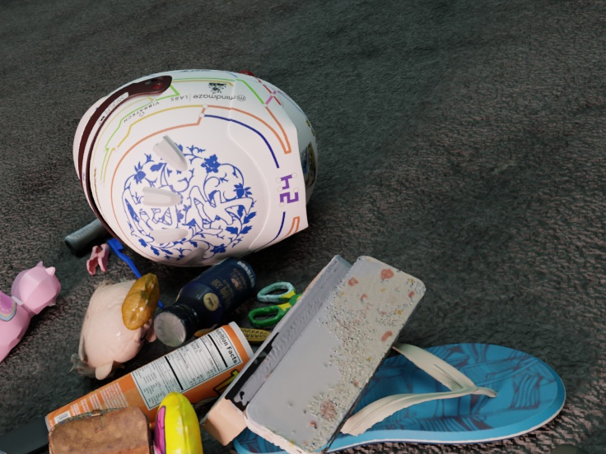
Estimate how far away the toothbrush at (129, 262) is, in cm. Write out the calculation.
Edges: (110, 238), (163, 307)
Actual size across the view: about 11.3 cm
Size in pixels = sqrt((163 - 110)^2 + (307 - 238)^2) = 87 px
Focal length: about 760 px
Distance = focal length * actual size / size in pixels = 760 * 11.3 / 87 = 98.7 cm
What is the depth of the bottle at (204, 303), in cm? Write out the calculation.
Edges: (156, 336), (253, 269)
Actual size across the view: about 12.9 cm
Size in pixels = sqrt((253 - 156)^2 + (336 - 269)^2) = 118 px
Distance = focal length * actual size / size in pixels = 760 * 12.9 / 118 = 83.1 cm
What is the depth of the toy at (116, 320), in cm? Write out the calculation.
Edges: (129, 280), (101, 380)
Actual size across the view: about 11.3 cm
Size in pixels = sqrt((129 - 101)^2 + (380 - 280)^2) = 104 px
Distance = focal length * actual size / size in pixels = 760 * 11.3 / 104 = 82.6 cm
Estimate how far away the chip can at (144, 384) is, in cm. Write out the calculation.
Edges: (46, 427), (241, 331)
Actual size across the view: about 21.9 cm
Size in pixels = sqrt((241 - 46)^2 + (427 - 331)^2) = 217 px
Distance = focal length * actual size / size in pixels = 760 * 21.9 / 217 = 76.7 cm
